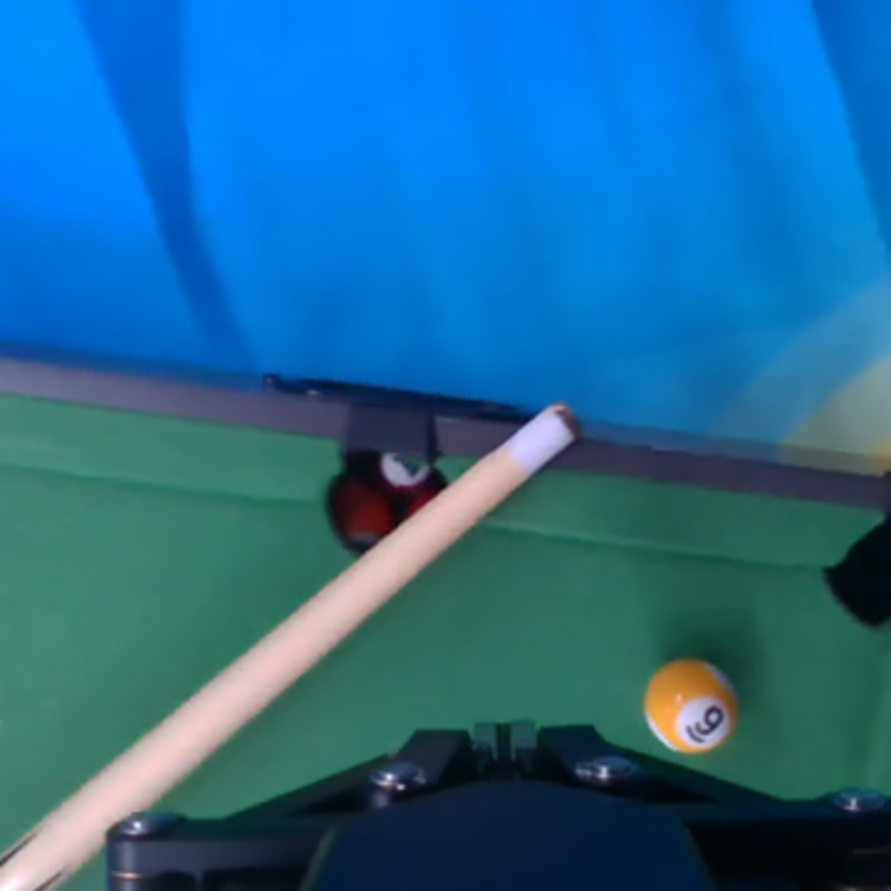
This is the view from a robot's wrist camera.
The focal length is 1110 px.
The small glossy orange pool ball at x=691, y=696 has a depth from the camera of 304 mm.
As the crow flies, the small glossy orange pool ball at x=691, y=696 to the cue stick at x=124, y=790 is 151 mm.
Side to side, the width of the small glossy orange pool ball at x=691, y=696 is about 25 mm.
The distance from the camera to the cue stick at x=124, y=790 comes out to 291 mm.
